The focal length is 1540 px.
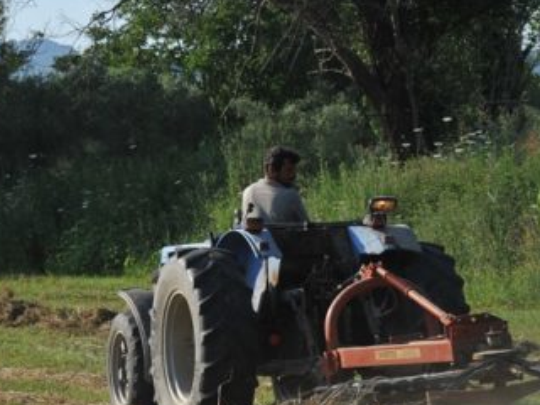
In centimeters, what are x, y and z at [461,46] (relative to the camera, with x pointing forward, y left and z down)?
(2570, -321, -262)

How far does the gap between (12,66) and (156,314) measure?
93.4 feet

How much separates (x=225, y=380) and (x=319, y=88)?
24940mm

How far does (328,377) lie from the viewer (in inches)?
352

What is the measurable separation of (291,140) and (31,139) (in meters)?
6.40

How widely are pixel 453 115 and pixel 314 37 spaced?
272 cm

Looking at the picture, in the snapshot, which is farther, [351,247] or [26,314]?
[26,314]

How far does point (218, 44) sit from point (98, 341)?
18838 millimetres

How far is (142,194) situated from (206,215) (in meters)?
2.04

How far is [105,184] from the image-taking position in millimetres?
27261

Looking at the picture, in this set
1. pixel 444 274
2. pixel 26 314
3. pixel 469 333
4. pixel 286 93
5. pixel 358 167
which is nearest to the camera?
pixel 469 333

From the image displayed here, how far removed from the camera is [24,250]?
27.1m

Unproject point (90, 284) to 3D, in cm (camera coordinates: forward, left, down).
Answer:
(2234, 260, 119)

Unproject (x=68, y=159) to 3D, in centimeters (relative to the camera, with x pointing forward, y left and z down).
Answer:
(2959, 387, -83)

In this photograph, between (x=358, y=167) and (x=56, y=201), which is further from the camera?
(x=56, y=201)

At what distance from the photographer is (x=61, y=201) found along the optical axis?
27.5 m

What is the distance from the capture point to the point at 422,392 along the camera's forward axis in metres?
8.27

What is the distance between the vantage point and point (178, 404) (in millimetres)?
9728

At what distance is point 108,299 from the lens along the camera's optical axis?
19.6m

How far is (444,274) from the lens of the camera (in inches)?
381

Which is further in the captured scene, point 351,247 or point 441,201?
point 441,201

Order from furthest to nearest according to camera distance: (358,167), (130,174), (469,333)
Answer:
1. (130,174)
2. (358,167)
3. (469,333)

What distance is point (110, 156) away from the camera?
97.1ft
